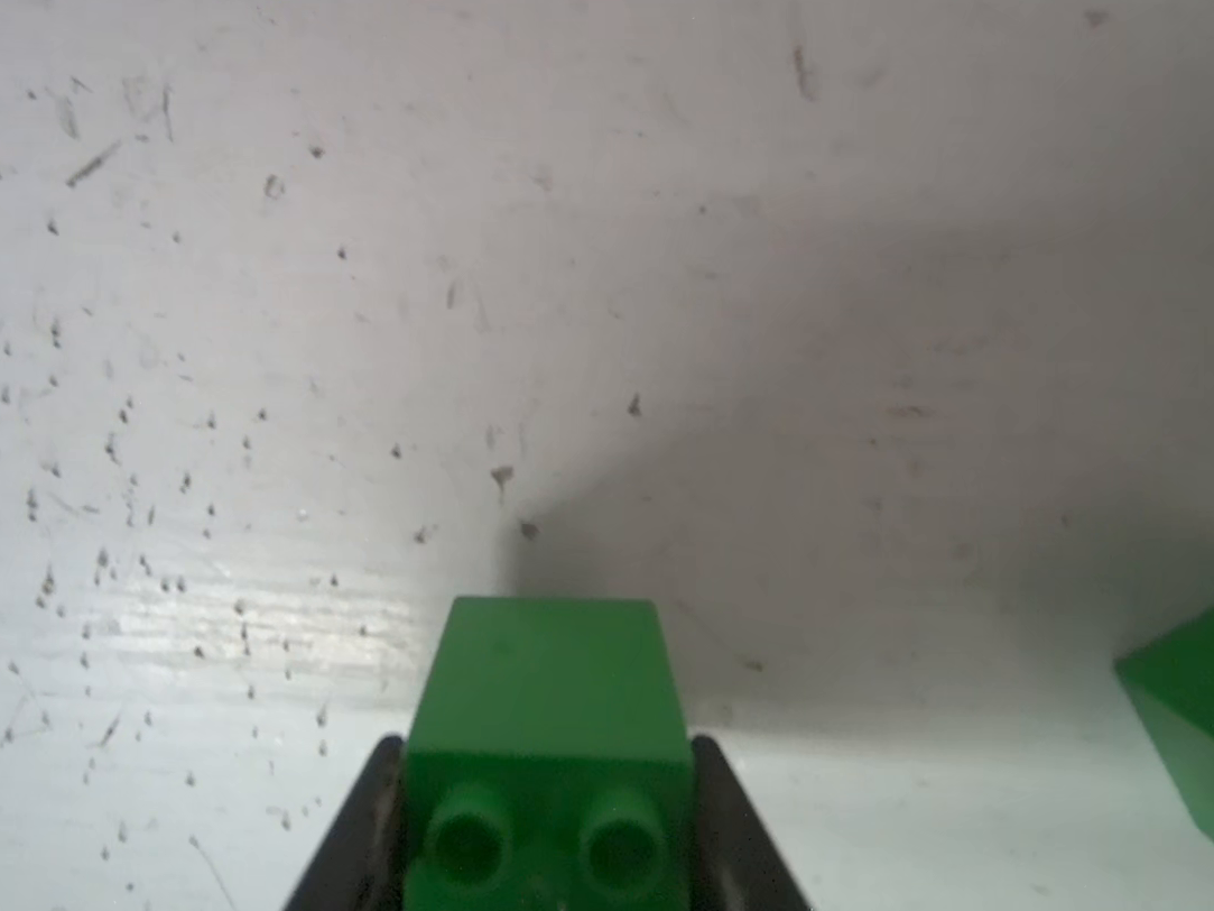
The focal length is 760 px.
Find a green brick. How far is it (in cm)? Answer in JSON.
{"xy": [548, 757], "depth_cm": 7.6}
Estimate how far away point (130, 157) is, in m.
0.13
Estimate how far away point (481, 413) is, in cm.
13.0
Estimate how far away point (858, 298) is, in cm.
12.6
